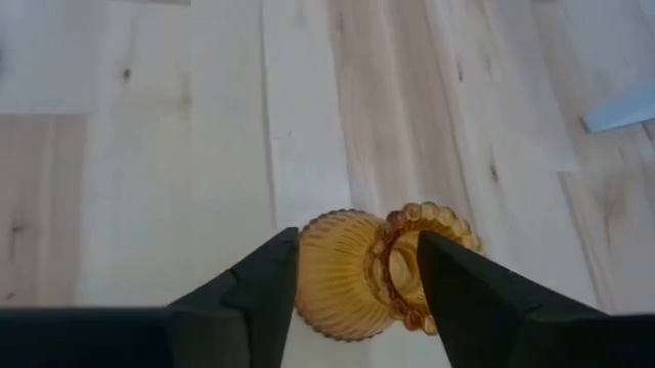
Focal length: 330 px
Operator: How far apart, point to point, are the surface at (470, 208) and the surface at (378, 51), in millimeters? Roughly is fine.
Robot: 115 mm
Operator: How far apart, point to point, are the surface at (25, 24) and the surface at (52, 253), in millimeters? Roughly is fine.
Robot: 122 mm
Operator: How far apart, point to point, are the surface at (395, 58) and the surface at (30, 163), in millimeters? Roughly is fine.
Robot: 209 mm
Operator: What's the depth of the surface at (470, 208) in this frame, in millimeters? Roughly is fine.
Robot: 201 mm
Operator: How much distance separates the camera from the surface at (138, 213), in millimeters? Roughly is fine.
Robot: 162 mm
